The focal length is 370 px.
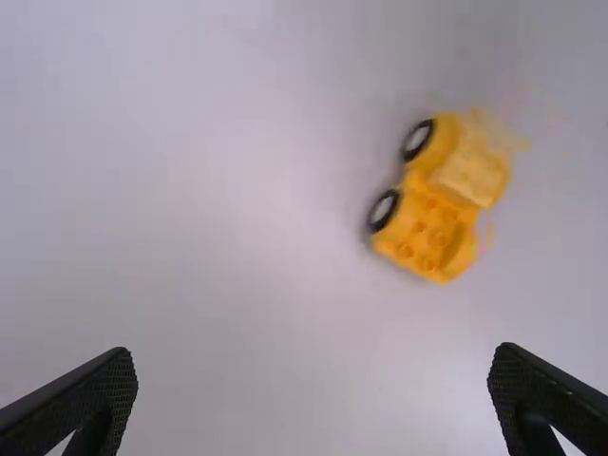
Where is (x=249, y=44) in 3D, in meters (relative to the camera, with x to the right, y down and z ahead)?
(-0.035, -0.105, 0.206)

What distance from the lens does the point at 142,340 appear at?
0.633 ft

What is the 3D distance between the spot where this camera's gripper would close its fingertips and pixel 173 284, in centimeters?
12.6

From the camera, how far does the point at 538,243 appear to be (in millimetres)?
262

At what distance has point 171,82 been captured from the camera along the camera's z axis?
19.5 centimetres

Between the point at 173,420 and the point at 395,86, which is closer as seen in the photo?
the point at 173,420

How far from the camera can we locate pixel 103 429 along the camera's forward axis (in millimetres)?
82

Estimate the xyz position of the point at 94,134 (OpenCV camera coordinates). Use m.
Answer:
(-0.110, -0.049, 0.186)

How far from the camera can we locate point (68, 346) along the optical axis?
18.4 cm

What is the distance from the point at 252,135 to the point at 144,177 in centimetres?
6.1

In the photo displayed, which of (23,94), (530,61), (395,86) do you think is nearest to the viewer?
(23,94)

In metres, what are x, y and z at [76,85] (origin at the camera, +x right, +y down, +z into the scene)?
(-0.118, -0.073, 0.183)

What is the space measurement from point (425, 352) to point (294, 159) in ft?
0.49

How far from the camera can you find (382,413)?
23.1 centimetres

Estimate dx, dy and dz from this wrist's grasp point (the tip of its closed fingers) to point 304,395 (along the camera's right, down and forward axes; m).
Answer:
(-0.005, 0.062, 0.122)

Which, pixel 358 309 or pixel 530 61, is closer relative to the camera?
pixel 358 309

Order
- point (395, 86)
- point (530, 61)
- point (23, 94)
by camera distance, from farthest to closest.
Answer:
point (530, 61) → point (395, 86) → point (23, 94)

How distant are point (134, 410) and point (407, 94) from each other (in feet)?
0.79

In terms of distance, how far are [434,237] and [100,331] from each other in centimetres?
18.6

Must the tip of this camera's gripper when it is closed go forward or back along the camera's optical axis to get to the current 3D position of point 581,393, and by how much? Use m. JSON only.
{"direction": "back", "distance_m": 0.029}

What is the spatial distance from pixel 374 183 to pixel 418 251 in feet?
0.16

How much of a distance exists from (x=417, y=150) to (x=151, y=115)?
146mm

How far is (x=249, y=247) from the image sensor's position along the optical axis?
20.7cm

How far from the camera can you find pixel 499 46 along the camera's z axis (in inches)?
9.86

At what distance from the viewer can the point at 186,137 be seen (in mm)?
198

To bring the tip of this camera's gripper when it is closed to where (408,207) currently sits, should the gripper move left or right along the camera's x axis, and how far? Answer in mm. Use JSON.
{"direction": "right", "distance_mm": 51}

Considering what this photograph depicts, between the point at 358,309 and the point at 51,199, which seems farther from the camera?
the point at 358,309
